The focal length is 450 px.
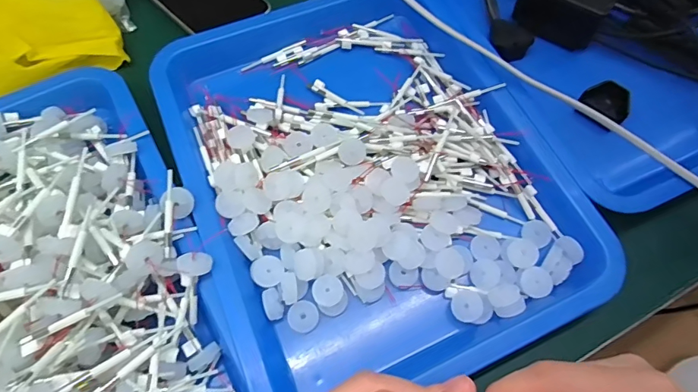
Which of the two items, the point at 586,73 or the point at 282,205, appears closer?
the point at 282,205

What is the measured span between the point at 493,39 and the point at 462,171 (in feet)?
0.448

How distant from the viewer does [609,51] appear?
41.7cm

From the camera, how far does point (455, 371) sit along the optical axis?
1.007ft

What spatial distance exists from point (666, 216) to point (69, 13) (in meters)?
0.525

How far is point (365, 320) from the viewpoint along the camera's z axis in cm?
31.5

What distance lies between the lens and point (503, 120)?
354mm

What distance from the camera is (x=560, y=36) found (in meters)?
0.417

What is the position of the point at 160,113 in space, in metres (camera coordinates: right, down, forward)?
(-0.146, -0.065, 0.350)

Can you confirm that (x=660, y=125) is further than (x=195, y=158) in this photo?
Yes

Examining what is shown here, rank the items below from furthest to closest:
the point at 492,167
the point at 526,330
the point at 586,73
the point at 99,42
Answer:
the point at 586,73 > the point at 99,42 > the point at 492,167 > the point at 526,330

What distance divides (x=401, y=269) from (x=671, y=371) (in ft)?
3.986

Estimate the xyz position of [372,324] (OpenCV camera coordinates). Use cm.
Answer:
(1.7, 8.8, 31.3)

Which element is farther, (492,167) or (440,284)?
(492,167)

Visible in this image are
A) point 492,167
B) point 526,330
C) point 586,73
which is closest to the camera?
point 526,330

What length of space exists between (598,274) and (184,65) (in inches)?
14.05

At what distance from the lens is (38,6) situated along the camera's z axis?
1.228 ft

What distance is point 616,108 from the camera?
38.2 centimetres

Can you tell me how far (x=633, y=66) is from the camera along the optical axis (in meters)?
0.419

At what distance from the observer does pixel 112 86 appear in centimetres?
35.9

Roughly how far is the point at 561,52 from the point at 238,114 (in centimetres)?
30.8

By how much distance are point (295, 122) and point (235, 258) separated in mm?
123

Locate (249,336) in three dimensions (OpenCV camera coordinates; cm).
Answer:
(-6.1, 8.6, 28.2)
